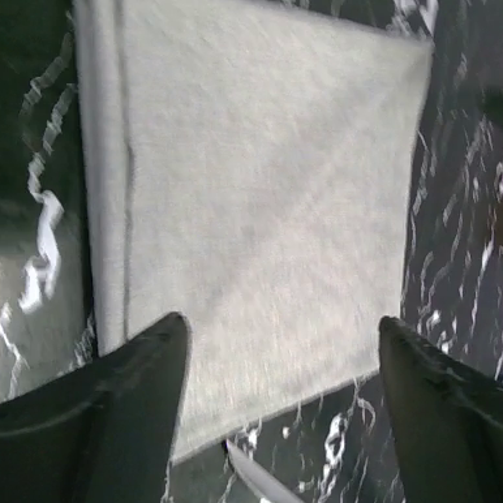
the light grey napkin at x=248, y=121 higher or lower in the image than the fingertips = higher
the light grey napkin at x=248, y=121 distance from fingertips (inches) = 6.4
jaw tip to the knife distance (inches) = 9.7
